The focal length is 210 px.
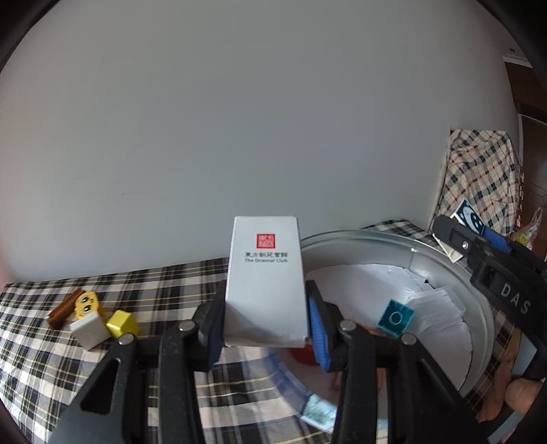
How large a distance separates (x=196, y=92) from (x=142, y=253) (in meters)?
0.286

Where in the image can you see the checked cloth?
(34,359)

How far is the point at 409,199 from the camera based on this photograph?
0.468m

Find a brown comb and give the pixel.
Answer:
(63, 309)

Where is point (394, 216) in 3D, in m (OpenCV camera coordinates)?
(0.330, -0.046, 0.472)

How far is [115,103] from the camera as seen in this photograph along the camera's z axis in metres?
0.219

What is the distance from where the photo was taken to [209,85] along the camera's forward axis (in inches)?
9.99

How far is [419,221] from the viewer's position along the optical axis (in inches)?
20.54

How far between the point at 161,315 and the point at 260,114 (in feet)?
1.071

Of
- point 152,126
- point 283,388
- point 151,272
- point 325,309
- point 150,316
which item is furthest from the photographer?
point 151,272

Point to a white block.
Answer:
(87, 321)

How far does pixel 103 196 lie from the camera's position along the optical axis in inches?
10.69

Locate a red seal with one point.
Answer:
(266, 241)

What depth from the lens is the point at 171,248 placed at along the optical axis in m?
0.336

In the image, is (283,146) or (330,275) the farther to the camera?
(283,146)

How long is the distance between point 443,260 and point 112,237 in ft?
1.714

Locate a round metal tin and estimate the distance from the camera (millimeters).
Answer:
[444,260], 207 millimeters

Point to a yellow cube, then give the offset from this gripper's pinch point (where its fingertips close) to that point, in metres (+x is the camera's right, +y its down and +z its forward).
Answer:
(121, 323), offset (-0.163, 0.066, 0.046)

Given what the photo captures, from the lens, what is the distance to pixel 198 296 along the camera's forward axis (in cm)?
26.9

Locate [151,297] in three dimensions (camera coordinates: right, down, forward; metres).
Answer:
(-0.167, 0.093, 0.259)

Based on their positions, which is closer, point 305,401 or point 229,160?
point 305,401

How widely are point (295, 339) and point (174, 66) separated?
0.371 meters

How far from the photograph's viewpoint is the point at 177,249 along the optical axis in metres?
0.340
